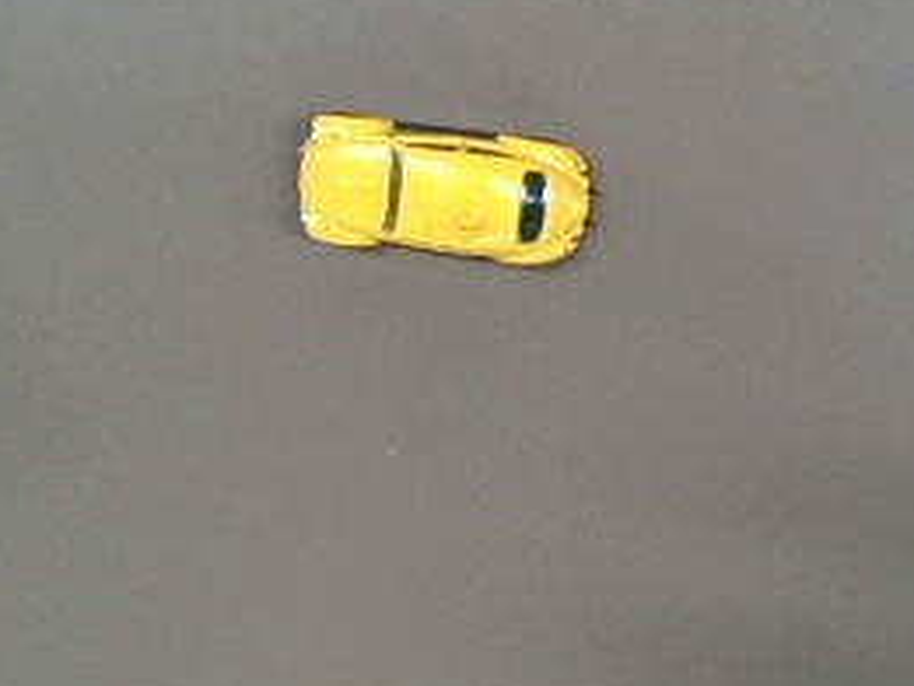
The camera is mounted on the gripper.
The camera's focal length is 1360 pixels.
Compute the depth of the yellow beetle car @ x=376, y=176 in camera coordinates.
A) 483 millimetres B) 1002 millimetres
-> A
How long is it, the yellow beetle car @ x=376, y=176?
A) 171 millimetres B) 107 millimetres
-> B
